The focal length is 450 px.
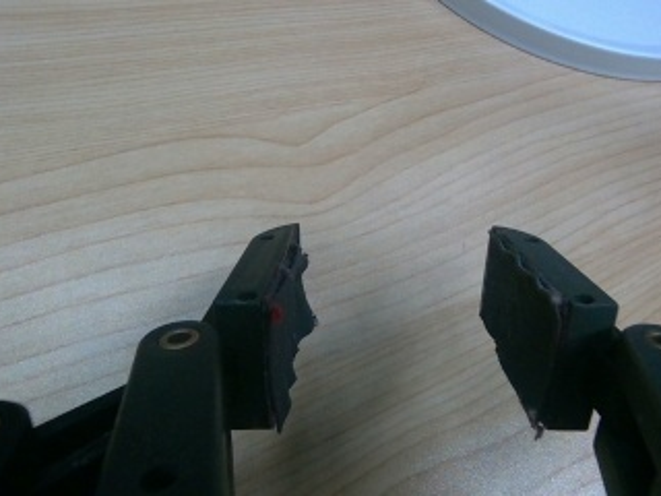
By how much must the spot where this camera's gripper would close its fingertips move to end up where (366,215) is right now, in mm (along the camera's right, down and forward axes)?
(-4, -13, 36)

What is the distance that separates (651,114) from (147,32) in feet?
0.712

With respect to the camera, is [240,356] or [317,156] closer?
[240,356]

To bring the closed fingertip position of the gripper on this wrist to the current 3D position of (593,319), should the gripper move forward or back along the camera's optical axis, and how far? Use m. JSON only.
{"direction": "back", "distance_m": 0.040}

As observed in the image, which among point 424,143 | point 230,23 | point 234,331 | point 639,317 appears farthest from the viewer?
point 230,23

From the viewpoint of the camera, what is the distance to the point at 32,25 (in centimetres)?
17.3

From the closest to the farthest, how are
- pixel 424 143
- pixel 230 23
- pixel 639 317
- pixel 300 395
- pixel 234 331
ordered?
pixel 234 331, pixel 300 395, pixel 639 317, pixel 424 143, pixel 230 23

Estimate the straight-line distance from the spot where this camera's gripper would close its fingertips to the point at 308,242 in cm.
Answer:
3.7

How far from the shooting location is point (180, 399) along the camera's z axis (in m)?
0.059

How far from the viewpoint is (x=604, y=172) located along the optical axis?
17.1 cm

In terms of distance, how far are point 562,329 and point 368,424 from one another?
2.41 inches

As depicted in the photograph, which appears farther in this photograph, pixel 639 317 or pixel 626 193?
pixel 626 193

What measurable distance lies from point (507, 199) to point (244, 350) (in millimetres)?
119

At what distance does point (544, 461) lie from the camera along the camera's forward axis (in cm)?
11.5

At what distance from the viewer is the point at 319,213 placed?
5.73 inches

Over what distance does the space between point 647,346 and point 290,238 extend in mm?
65

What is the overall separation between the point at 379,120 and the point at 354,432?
0.365ft

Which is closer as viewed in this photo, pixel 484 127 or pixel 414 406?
pixel 414 406

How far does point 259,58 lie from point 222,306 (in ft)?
0.444

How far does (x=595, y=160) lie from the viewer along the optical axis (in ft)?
0.569

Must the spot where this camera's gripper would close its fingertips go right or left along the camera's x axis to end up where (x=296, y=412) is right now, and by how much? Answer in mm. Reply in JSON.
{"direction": "left", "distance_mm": 24}

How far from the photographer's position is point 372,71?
183 mm

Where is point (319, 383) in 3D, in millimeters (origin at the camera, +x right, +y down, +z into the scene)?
(-3, 36, 119)

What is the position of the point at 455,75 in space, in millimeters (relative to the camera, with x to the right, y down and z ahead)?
(53, -74, 188)

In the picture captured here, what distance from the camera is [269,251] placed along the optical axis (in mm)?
89

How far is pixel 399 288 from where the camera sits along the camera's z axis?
0.136 metres

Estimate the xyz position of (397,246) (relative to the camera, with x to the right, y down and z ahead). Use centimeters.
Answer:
(2.2, 0.0, 14.3)
